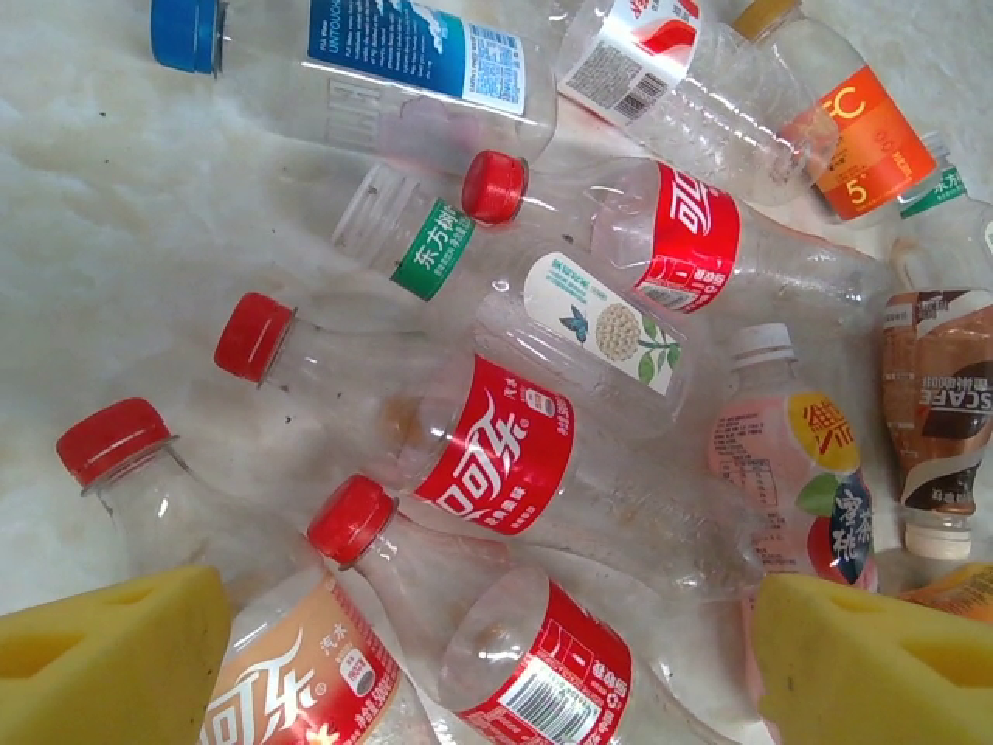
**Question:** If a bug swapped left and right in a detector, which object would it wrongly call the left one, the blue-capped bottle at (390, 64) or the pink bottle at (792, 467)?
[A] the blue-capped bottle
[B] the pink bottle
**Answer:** [B] the pink bottle

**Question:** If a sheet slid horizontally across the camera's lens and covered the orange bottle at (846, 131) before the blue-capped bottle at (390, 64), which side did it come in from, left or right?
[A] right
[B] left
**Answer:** [A] right

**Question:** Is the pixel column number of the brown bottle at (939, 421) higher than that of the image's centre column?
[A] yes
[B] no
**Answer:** [A] yes

